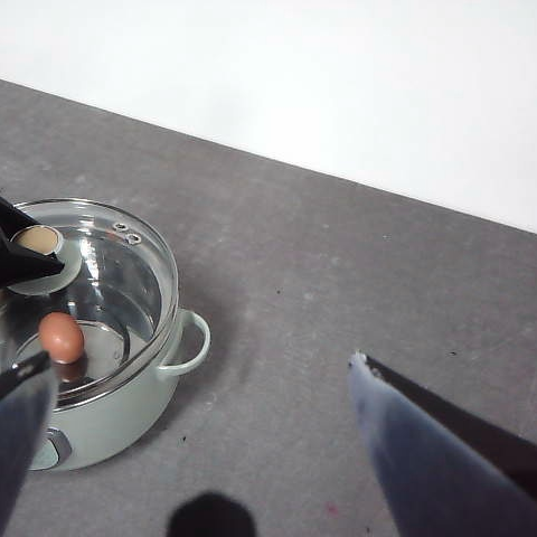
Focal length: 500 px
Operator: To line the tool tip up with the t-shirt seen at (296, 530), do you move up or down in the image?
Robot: No t-shirt in view, so I can't say.
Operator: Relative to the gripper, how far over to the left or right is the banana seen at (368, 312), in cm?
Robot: I don't see a banana.
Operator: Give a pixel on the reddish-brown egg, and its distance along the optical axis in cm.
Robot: (63, 337), 50.4cm
